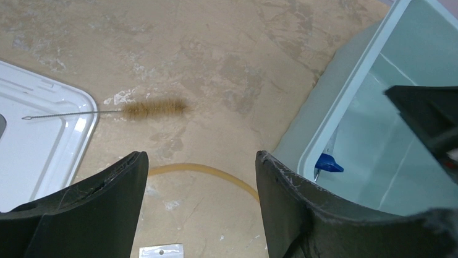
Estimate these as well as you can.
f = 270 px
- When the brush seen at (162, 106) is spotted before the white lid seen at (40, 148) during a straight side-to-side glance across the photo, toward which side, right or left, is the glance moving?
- left
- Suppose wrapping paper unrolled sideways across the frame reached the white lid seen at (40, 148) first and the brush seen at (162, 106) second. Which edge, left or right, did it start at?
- left
